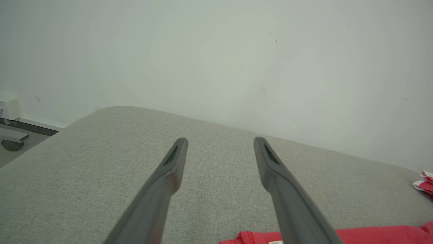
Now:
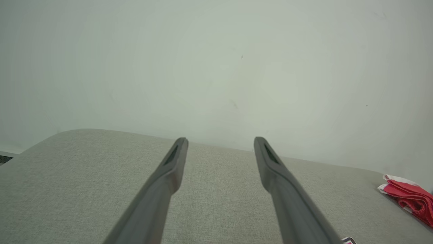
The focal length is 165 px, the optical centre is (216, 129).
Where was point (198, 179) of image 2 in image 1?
[231, 155]
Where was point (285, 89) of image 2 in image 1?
[319, 76]
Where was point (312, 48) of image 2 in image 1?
[353, 33]
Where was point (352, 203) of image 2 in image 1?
[385, 195]
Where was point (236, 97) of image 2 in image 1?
[266, 82]
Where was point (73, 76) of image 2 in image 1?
[112, 57]
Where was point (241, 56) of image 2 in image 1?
[276, 39]
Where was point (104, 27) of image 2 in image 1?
[142, 8]
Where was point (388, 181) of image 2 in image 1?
[425, 178]
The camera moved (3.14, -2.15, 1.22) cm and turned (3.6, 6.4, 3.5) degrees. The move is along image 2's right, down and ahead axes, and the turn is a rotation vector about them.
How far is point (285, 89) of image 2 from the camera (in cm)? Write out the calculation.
In image 1: (319, 76)
Lens distortion: small
Without the rotation = (319, 76) rotated by (-3.6, -6.4, -3.5) degrees = (291, 85)
Disparity in x = 291 - 285 = 6 px, too small to triangulate
Depth ≈ 62.2 cm
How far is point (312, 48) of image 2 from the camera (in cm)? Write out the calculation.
In image 1: (353, 33)
Lens distortion: too large to triangulate
Depth ≈ 57.3 cm
